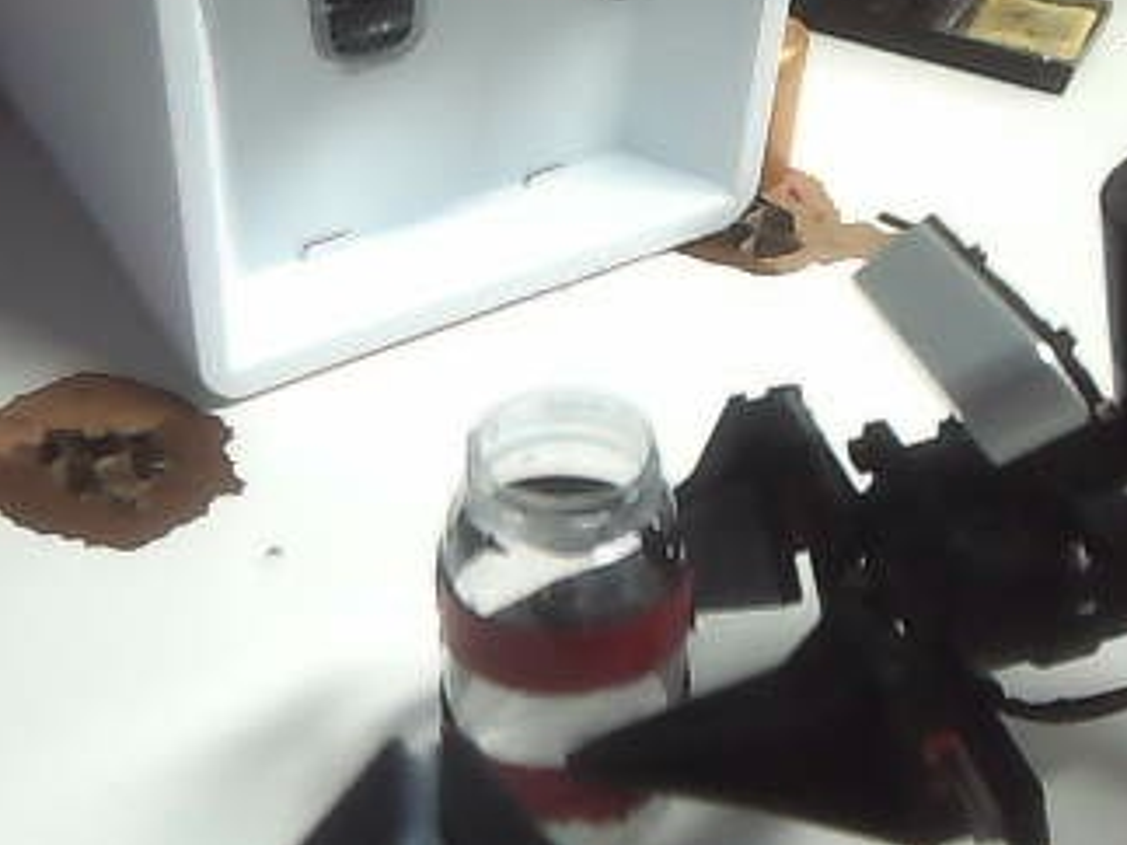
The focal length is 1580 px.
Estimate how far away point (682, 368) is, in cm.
60.1
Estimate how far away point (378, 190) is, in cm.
62.2
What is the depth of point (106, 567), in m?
0.533
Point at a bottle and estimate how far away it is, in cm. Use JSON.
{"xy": [563, 581], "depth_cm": 36.7}
